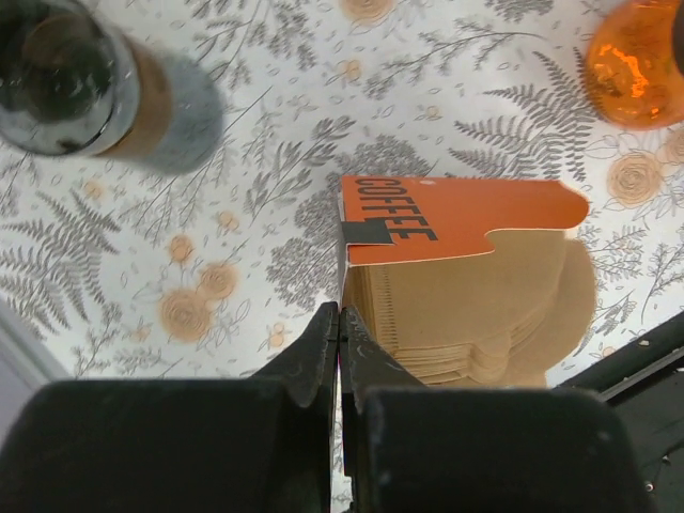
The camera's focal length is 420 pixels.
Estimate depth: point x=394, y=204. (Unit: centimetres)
18.3 cm.
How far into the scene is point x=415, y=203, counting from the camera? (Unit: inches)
7.3 in.
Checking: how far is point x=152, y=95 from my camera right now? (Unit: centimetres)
21.6 cm.
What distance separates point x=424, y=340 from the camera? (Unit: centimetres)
16.0 cm.
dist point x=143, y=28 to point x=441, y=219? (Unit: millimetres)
274 mm.
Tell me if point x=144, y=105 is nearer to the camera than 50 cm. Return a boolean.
True
